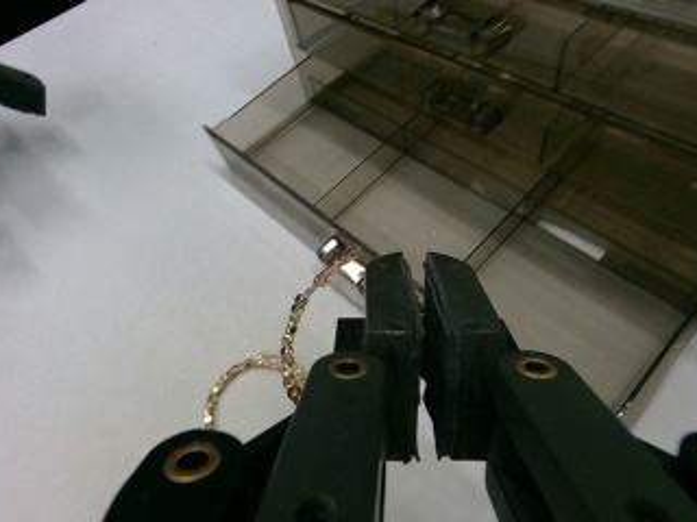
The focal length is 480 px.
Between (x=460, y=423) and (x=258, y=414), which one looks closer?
(x=460, y=423)

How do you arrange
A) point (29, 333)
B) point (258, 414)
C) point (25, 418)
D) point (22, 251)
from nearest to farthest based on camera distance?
point (258, 414) < point (25, 418) < point (29, 333) < point (22, 251)

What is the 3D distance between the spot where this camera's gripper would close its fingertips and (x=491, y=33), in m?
0.09

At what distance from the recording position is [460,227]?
216 millimetres

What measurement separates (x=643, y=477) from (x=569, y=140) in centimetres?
13.9

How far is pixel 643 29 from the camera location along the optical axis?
0.392ft

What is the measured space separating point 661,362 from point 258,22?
339 millimetres

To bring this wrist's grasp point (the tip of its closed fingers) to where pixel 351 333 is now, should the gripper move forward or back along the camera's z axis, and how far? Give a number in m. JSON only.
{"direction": "back", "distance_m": 0.023}

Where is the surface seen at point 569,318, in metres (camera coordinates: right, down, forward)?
(0.087, 0.023, 0.181)

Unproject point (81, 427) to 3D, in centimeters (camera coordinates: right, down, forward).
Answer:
(-11.0, 6.9, 20.1)

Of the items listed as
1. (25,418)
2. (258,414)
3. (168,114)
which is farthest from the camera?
(168,114)

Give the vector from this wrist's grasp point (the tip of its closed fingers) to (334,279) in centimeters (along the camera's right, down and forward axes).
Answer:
(-2.1, 0.2, 10.4)

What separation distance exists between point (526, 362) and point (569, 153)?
0.12 m

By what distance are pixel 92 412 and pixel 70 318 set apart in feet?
0.18

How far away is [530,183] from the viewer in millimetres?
191

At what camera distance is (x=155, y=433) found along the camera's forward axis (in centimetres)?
19.2

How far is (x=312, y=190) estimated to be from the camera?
247mm

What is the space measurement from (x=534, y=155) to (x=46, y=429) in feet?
0.75

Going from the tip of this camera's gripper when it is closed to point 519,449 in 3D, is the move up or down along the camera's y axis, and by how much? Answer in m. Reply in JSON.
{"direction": "down", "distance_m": 0.018}

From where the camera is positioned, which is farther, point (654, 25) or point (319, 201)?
point (319, 201)

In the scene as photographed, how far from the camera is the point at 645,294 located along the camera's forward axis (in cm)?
18.0

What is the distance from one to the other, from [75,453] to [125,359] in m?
0.04

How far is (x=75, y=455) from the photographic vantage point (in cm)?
19.4

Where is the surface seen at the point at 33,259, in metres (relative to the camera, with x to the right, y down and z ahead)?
(-0.168, -0.001, 0.262)

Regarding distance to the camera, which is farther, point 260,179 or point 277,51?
point 277,51

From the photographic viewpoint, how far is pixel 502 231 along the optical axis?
20.6 centimetres

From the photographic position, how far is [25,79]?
11.43 inches
